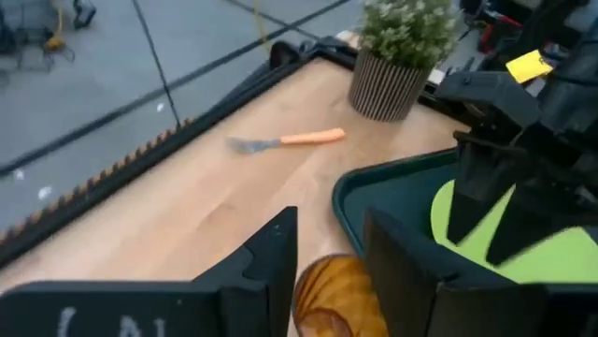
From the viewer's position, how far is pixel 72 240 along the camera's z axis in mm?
351

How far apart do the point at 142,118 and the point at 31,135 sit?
0.528 metres

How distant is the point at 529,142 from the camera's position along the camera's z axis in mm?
198

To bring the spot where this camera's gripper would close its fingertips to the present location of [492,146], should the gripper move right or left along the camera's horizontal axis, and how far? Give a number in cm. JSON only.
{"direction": "right", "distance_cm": 11.4}

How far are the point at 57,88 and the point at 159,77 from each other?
0.577 m

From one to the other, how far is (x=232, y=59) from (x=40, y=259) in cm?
222.2

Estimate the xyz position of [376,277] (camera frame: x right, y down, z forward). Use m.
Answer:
(0.022, 0.032, 0.090)

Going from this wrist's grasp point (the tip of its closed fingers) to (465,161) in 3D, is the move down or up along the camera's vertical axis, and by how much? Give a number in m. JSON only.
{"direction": "up", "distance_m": 0.026}

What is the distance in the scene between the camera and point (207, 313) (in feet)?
0.117

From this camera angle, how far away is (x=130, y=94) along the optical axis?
1871 mm

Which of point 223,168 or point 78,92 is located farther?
point 78,92

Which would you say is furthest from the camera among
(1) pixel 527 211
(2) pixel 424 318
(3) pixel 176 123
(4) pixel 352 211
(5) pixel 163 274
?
(3) pixel 176 123

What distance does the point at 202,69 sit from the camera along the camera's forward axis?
216.1 centimetres

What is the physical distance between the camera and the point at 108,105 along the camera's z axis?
1.776m

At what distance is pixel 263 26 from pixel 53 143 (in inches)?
76.69

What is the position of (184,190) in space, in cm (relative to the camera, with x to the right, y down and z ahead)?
(-16.3, 2.7, 42.0)

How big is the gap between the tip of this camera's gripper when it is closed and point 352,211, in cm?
33.9

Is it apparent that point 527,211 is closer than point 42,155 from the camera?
Yes

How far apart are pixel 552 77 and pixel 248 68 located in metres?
2.248

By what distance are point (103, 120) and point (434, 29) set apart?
5.936 ft

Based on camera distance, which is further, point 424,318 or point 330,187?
point 330,187

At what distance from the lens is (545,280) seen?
0.404 meters

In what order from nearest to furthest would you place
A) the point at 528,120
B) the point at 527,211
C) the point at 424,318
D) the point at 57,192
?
the point at 424,318 < the point at 528,120 < the point at 527,211 < the point at 57,192

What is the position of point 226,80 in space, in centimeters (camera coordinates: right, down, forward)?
(-52.9, -64.4, 213.3)

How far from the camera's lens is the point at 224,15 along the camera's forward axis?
2.797 m

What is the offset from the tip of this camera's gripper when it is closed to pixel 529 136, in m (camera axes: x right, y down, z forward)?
(0.141, -0.042, 0.089)

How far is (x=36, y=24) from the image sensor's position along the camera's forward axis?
2129 millimetres
